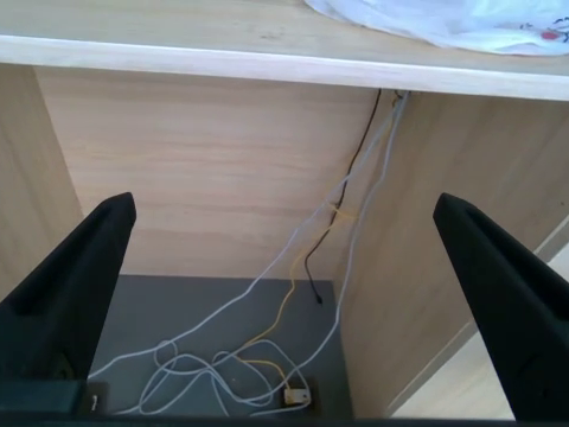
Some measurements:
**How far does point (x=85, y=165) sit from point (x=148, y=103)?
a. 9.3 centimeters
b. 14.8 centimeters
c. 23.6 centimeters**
c

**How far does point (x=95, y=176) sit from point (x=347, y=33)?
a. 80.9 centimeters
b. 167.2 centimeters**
a

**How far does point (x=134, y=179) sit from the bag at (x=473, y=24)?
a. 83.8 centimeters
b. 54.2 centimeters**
a

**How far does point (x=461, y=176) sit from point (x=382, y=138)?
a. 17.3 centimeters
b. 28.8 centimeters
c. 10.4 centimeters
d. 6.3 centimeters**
b

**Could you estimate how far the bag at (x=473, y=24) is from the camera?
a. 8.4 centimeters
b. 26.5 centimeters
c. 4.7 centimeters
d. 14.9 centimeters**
b

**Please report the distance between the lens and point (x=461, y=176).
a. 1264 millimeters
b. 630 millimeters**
b

